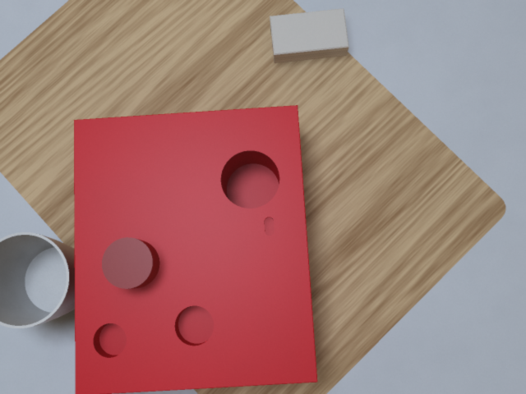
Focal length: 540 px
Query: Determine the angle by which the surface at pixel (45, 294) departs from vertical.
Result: 90 deg.
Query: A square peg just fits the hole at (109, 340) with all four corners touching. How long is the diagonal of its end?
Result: 2.1 centimeters.
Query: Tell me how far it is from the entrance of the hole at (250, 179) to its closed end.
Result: 4.1 centimeters.
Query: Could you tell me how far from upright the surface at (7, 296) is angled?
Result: 6 deg.
